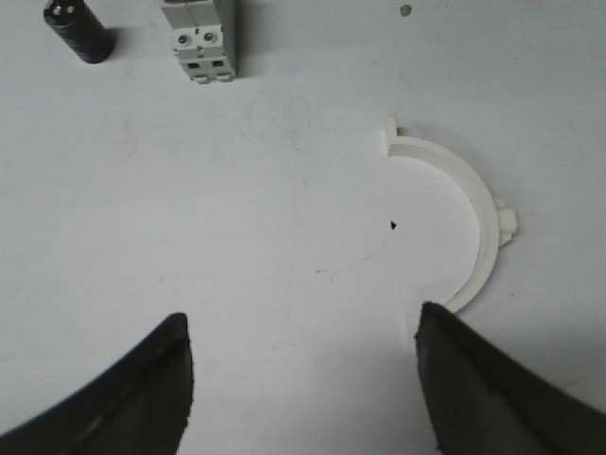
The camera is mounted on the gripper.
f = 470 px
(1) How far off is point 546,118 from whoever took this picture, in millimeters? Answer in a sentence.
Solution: Point 546,118 sits 324 millimeters from the camera.
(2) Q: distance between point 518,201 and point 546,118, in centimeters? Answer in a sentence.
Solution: The 3D distance between point 518,201 and point 546,118 comes to 6.4 centimeters.
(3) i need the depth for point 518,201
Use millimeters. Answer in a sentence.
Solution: Relative to the camera, point 518,201 sits at a depth of 311 millimeters.
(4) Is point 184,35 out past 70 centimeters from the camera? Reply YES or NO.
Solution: NO
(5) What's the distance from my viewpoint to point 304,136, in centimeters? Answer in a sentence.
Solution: The range from the camera to point 304,136 is 33.7 centimeters.
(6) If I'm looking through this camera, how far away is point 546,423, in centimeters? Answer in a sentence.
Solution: Relative to the camera, point 546,423 sits at a depth of 6.6 centimeters.
